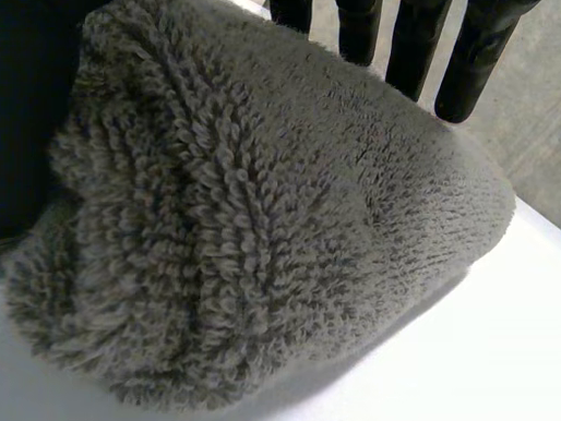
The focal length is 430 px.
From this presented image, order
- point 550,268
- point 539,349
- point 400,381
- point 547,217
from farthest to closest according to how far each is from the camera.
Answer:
1. point 547,217
2. point 550,268
3. point 539,349
4. point 400,381

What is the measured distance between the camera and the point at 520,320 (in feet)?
0.760

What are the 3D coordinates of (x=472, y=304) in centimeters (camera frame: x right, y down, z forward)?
(9.4, 4.7, 21.2)

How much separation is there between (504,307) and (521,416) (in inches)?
3.43

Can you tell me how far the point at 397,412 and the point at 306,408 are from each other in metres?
0.034

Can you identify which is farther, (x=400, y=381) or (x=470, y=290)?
(x=470, y=290)

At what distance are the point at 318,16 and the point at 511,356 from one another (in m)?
0.753

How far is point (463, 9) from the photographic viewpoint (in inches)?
25.43

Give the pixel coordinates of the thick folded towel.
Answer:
(258, 208)

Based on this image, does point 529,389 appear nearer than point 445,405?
No

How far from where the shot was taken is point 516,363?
0.189 m

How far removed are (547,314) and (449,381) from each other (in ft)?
0.500

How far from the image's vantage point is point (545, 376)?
0.193m

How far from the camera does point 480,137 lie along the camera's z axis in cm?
64.6

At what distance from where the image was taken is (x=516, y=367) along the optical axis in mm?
187

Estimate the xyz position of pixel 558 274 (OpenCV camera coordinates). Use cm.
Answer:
(23.2, 5.3, 35.8)

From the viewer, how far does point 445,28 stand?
0.666 metres

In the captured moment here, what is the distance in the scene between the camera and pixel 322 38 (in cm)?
81.0
